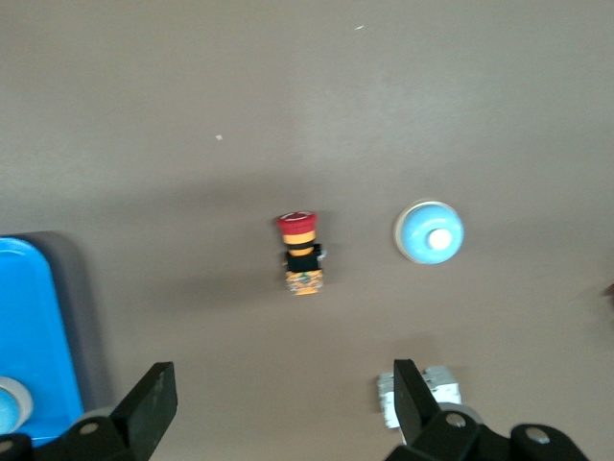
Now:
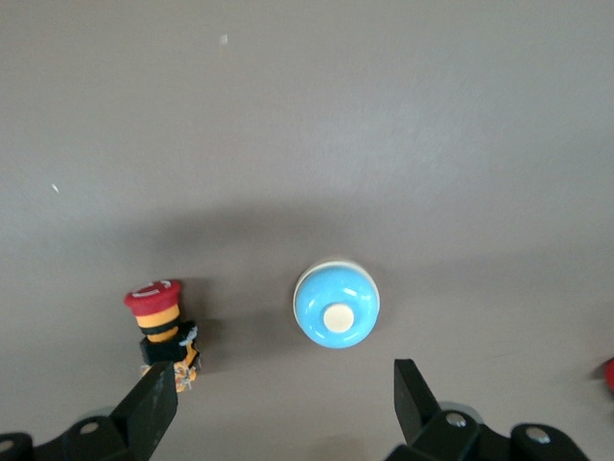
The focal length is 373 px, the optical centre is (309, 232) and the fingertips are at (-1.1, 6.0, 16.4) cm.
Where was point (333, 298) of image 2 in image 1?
[435, 226]
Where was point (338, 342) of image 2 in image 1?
[435, 257]
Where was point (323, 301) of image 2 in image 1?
[428, 227]
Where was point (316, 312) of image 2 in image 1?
[421, 236]
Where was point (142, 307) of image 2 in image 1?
[290, 229]
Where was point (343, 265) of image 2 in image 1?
[438, 204]
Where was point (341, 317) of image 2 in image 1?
[441, 239]
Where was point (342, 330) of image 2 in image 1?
[441, 248]
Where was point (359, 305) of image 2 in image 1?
[452, 231]
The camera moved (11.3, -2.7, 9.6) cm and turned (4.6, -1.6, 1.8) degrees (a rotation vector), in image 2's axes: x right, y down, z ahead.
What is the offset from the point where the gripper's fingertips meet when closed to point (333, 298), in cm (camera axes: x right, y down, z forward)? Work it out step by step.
In image 1: (435, 226)
Lens distortion: small
With the camera's turn undone = (435, 226) rotated by (-4.6, 1.6, -1.8) degrees = (447, 252)
Parallax in x = 447 − 333 = 114 px
Pixels from centre = 447 − 309 = 138 px
Depth = (focal length × move right − pixels from centre × move ahead) / parallax = (373 × 11.3 − 138 × 9.6) / 114 = (4214.9 − 1324.8) / 114 = 2890.1 / 114 = 25.4 cm
Right of the camera = (x − centre x) × depth / focal length = (333 − 309) × 25.4 / 373 = 1.6 cm
Down from the camera = (y − centre y) × depth / focal length = (298 − 232) × 25.4 / 373 = 4.5 cm
Offset = (right, down, depth) − fingertips = (1.6, 4.5, 25.4) − (-1.1, 6.0, 16.4) = (2.7, -1.5, 9.0) cm
Between the fingers? no
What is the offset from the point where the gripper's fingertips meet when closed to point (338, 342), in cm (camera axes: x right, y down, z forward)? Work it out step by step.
In image 1: (435, 257)
Lens distortion: small
With the camera's turn undone = (435, 257) rotated by (-4.6, 1.6, -1.8) degrees = (449, 283)
Parallax in x = 449 − 338 = 111 px
Pixels from centre = 449 − 309 = 140 px
Depth = (focal length × move right − pixels from centre × move ahead) / parallax = (373 × 11.3 − 140 × 9.6) / 111 = (4214.9 − 1344) / 111 = 2870.9 / 111 = 25.9 cm
Right of the camera = (x − centre x) × depth / focal length = (338 − 309) × 25.9 / 373 = 2.0 cm
Down from the camera = (y − centre y) × depth / focal length = (342 − 232) × 25.9 / 373 = 7.6 cm
Offset = (right, down, depth) − fingertips = (2.0, 7.6, 25.9) − (-1.1, 6.0, 16.4) = (3.1, 1.6, 9.5) cm
Between the fingers? no
